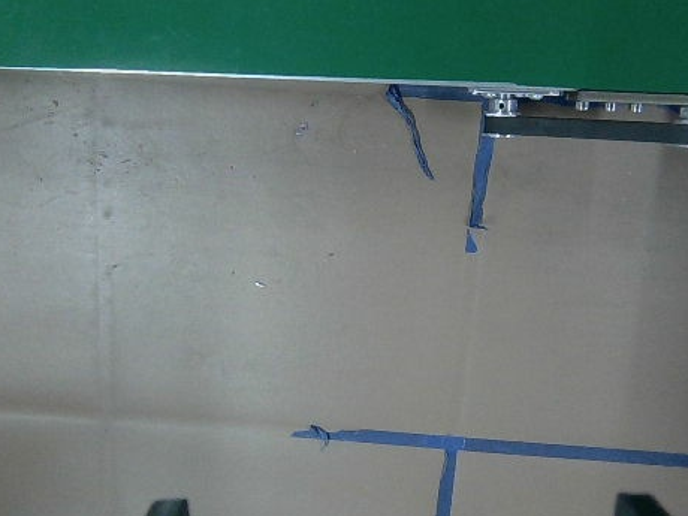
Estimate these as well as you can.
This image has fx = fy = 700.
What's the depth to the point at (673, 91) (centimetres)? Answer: about 35.9 centimetres
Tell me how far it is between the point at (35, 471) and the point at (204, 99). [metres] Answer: about 0.299 metres
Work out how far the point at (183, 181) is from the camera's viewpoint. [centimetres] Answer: about 45.7 centimetres
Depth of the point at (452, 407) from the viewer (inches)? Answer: about 19.0 inches
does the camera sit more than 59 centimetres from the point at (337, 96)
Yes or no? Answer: no
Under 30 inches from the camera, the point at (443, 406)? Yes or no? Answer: yes
